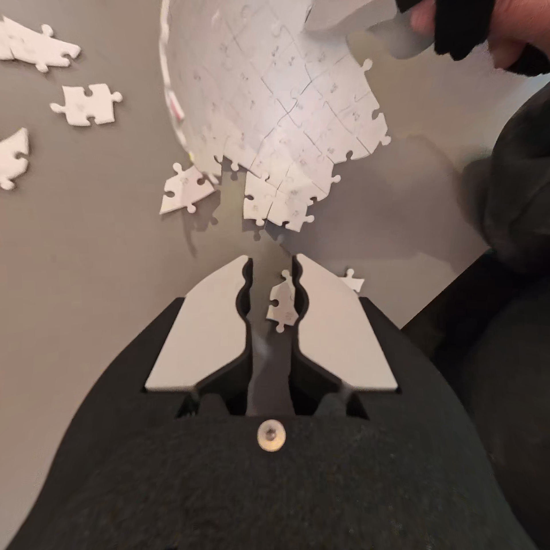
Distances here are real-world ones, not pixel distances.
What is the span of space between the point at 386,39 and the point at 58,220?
221 millimetres

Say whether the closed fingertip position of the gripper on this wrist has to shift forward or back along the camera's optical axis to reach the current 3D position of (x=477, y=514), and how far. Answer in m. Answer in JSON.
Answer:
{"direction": "back", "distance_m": 0.103}

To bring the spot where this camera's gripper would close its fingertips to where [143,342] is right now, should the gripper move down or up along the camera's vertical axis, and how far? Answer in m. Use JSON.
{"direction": "down", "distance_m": 0.032}

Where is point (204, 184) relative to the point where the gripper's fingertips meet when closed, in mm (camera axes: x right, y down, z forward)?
(-49, -55, 23)

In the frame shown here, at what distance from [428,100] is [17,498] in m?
0.422

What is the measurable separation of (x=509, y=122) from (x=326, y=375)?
0.266 metres

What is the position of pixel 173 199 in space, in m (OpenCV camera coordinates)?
(-0.070, -0.052, 0.159)

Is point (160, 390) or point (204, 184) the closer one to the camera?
point (160, 390)

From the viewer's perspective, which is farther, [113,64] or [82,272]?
[113,64]

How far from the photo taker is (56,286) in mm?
139

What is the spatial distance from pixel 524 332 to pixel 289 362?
18.2cm

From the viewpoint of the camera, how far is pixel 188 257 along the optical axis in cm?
15.9

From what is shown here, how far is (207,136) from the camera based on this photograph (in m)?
0.145

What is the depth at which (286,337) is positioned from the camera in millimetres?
166

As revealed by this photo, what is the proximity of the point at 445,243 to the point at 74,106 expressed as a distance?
0.305 meters

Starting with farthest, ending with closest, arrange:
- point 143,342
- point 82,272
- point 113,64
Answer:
point 113,64
point 82,272
point 143,342

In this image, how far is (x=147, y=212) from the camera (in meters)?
0.156

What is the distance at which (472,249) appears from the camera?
21.7cm

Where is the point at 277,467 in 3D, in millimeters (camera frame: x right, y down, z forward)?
(0, 37, 45)

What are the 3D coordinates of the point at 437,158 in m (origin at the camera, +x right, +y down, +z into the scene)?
(0.156, -0.112, 0.221)

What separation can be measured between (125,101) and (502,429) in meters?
0.345

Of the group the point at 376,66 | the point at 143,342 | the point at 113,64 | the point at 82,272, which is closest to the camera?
the point at 143,342

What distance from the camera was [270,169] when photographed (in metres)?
0.176

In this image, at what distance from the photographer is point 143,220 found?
15.5cm

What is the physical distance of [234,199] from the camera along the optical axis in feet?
0.562

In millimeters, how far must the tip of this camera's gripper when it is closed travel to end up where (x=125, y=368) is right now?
95

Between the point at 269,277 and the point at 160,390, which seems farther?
the point at 269,277
